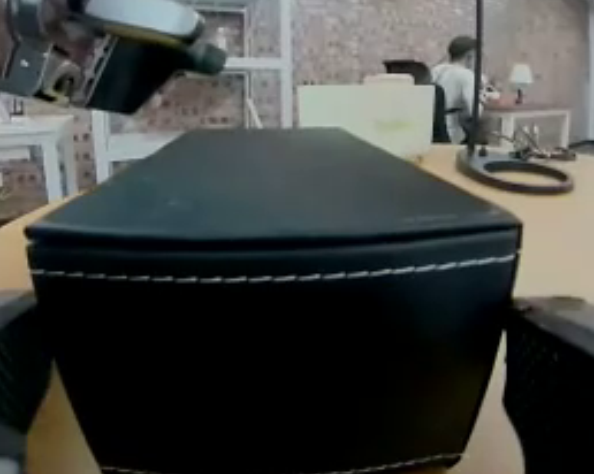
<question>How much farther into the scene does point (31,136) lie than point (567,251)? Give it in meters. Tell me briefly.</question>
<answer>0.75 metres.</answer>
<question>What's the camera depth reading for point (240,40)? Give it in meters. Tell me briefly.</question>
<answer>1.87 metres from the camera.</answer>
<question>Now find how far point (404,113) is from point (567,251). Give it in meters. Answer in a sentence.</question>
<answer>That's roughly 0.31 metres.</answer>
<question>If I'm looking through this camera, how far away is point (275,95)? Give it in meters. Answer in a sentence.</question>
<answer>It's 2.09 metres away.</answer>
<question>Range to point (404,113)? Give it in meters. Tell me briefly.</question>
<answer>Estimated at 0.48 metres.</answer>
<question>Point (565,12) — depth? Give it in meters. Answer in a sentence.</question>
<answer>I'd estimate 3.20 metres.</answer>
<question>Give the 3D distance separating point (314,31) and point (240,40). Give it in meters. Answer in a sentence.</question>
<answer>I get 0.56 metres.</answer>
